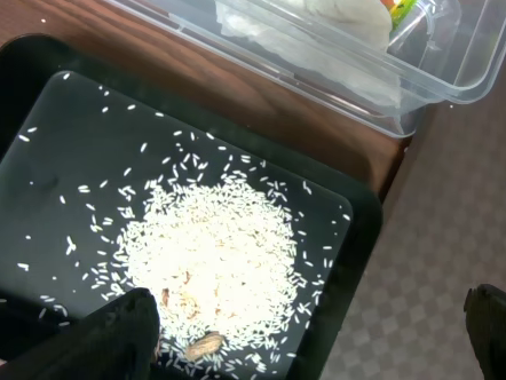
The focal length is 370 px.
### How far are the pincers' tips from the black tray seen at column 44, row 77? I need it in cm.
approximately 27.5 centimeters

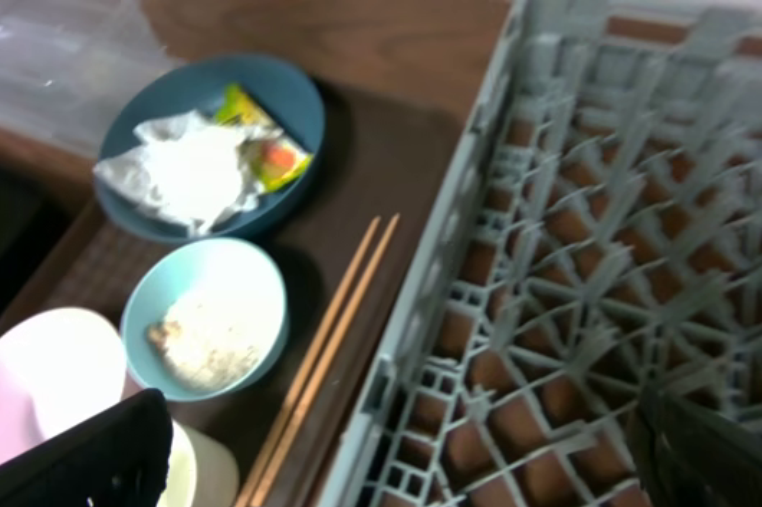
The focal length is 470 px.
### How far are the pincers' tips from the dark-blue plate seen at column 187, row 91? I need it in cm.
approximately 44.7 centimeters

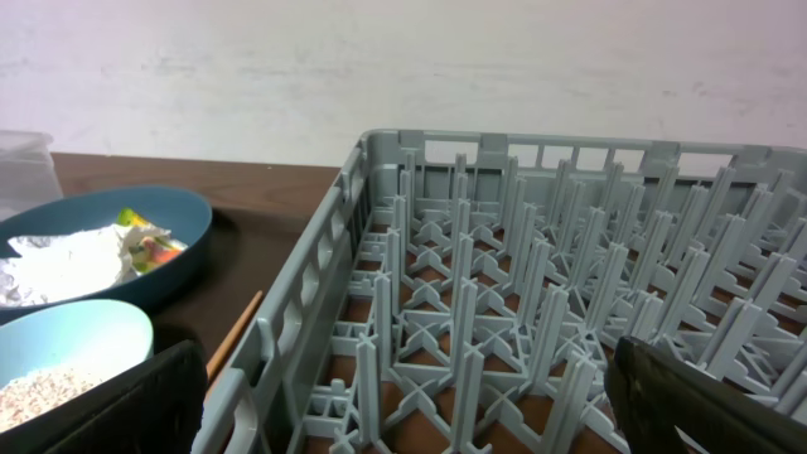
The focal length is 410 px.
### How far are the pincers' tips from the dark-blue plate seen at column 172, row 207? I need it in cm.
approximately 43.0 centimeters

